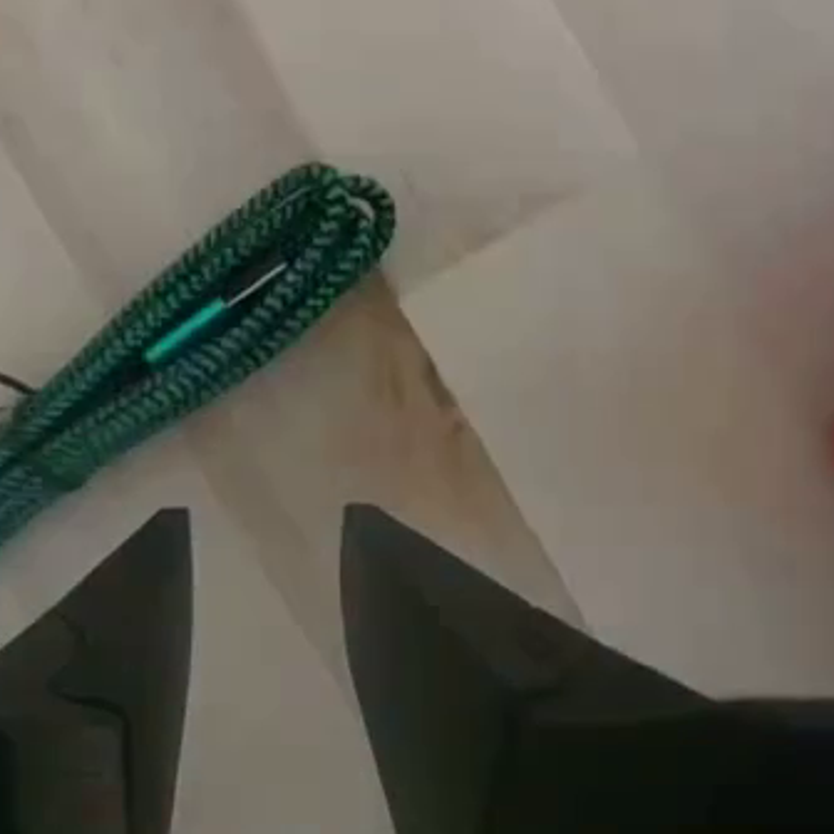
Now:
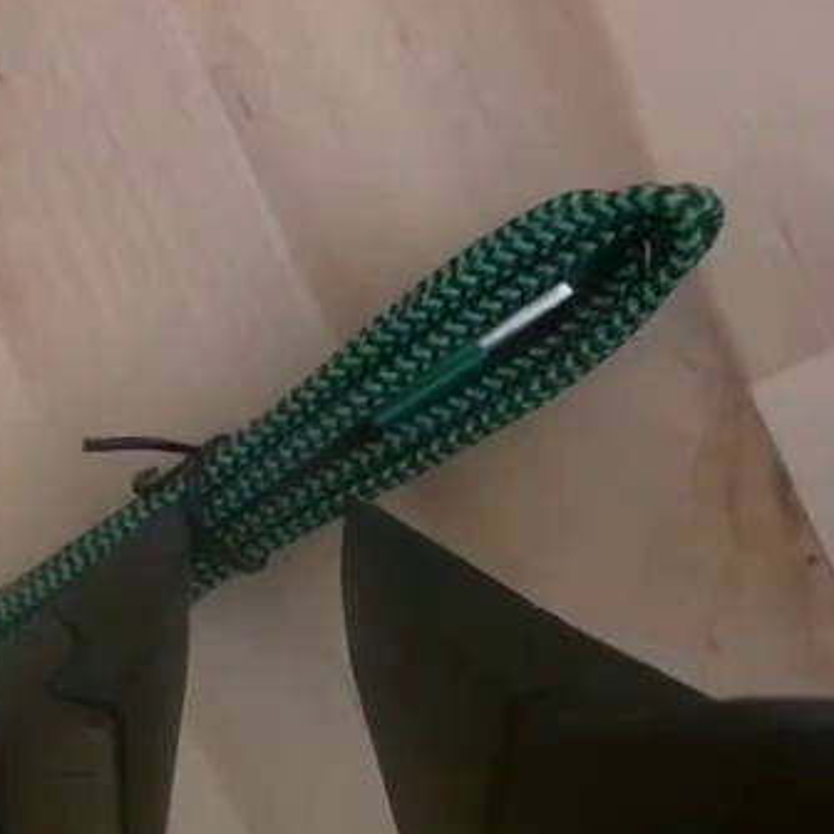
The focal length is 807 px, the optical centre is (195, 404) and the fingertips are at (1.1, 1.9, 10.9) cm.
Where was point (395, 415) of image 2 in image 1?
[163, 356]
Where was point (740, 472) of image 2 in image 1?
[399, 367]
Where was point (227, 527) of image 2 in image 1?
[54, 454]
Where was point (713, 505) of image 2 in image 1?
[382, 393]
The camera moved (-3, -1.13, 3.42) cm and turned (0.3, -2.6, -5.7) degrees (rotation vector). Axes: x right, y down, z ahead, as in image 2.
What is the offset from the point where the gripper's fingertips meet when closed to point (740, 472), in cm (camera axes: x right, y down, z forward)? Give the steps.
Match in image 1: (399, 367)
Lens distortion: small
Corrected for the turn = (399, 367) rotated by (-0.3, 2.6, 5.7) degrees = (441, 393)
Disparity in x = 441 − 740 = -299 px
Pixels from centre = 441 − 195 = 246 px
Depth = (focal length × move right − pixels from centre × move ahead) / disparity = (807 × (-3) − 246 × 3.42) / (-299) = (-2421 − 841.32) / (-299) = -3262.32 / (-299) = 10.9 cm
Right of the camera = (x − centre x) × depth / focal length = (740 − 195) × 10.9 / 807 = 7.4 cm
Down from the camera = (y − centre y) × depth / focal length = (472 − 404) × 10.9 / 807 = 0.9 cm
Offset = (right, down, depth) − fingertips = (7.4, 0.9, 10.9) − (1.1, 1.9, 10.9) = (6.3, -1.0, 0.0) cm
Would closing now pinch that exact spot? no
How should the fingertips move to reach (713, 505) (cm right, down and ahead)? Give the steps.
Match in image 1: (382, 393)
Lens distortion: small
Corrected for the turn = (382, 393) rotated by (-0.3, 2.6, 5.7) degrees = (421, 418)
Disparity in x = 421 − 713 = -292 px
Pixels from centre = 421 − 195 = 226 px
Depth = (focal length × move right − pixels from centre × move ahead) / disparity = (807 × (-3) − 226 × 3.42) / (-292) = (-2421 − 772.92) / (-292) = -3193.92 / (-292) = 10.9 cm
Right of the camera = (x − centre x) × depth / focal length = (713 − 195) × 10.9 / 807 = 7.0 cm
Down from the camera = (y − centre y) × depth / focal length = (505 − 404) × 10.9 / 807 = 1.4 cm
Offset = (right, down, depth) − fingertips = (7.0, 1.4, 10.9) − (1.1, 1.9, 10.9) = (5.9, -0.5, 0.0) cm
Would closing now pinch that exact spot? no
